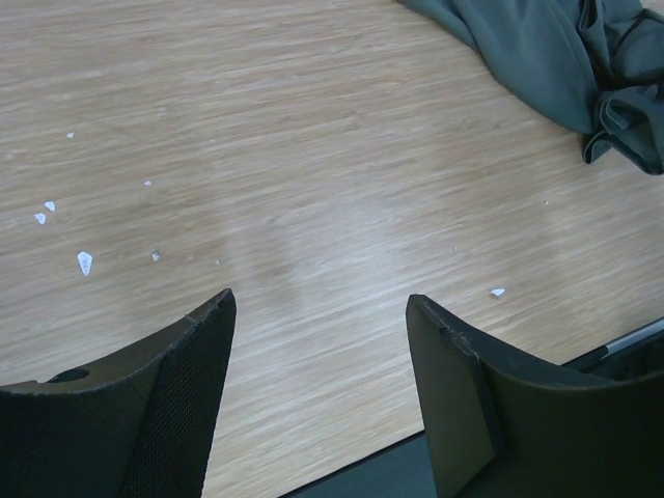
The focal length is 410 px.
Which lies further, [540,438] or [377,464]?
[377,464]

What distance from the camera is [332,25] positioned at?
33.5cm

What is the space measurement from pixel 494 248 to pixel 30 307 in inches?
14.80

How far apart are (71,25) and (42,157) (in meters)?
0.095

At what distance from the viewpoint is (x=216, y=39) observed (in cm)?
30.9

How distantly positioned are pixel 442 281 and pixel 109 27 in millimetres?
329

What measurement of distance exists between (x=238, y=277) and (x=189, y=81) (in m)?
0.152

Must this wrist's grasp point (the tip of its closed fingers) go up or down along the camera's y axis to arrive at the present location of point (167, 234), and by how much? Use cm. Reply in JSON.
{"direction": "up", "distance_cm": 3.0}

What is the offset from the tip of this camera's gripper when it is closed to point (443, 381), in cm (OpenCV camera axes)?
(3.2, 1.6, -4.3)

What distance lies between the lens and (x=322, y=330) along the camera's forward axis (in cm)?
33.5

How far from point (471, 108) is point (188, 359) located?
35.6 cm

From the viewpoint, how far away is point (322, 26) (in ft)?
1.090

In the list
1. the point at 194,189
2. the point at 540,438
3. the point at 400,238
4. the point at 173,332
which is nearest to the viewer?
the point at 540,438

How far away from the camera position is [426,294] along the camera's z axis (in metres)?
0.362

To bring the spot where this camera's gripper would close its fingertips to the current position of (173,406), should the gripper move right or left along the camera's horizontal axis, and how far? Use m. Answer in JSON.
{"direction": "left", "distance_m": 0.031}

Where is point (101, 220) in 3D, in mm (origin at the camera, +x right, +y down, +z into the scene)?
(-165, -22, 288)

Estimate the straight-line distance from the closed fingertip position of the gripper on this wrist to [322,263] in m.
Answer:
0.185

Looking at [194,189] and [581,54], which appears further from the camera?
[581,54]

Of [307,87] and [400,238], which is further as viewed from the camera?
[400,238]

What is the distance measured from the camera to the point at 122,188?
0.292 meters

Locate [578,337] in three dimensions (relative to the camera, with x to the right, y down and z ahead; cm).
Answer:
(24.9, 8.8, 41.0)

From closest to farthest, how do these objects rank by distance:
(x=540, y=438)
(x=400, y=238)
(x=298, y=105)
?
(x=540, y=438)
(x=298, y=105)
(x=400, y=238)

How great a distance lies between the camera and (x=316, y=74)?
33.2 cm

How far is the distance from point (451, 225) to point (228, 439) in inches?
10.18

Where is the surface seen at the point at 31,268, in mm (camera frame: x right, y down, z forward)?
(-207, 12, 276)

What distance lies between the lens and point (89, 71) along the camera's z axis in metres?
0.285

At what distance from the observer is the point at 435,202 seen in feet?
1.191
